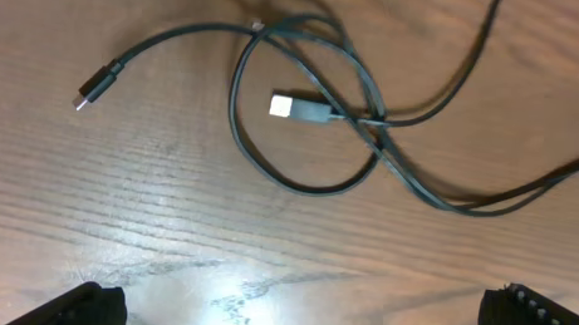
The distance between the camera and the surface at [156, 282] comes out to 28.2 cm.
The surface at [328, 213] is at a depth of 29.6 cm.
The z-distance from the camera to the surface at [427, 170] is 30.4 cm.
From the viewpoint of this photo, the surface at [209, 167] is 27.4 cm away.
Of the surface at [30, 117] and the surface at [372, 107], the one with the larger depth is the surface at [372, 107].
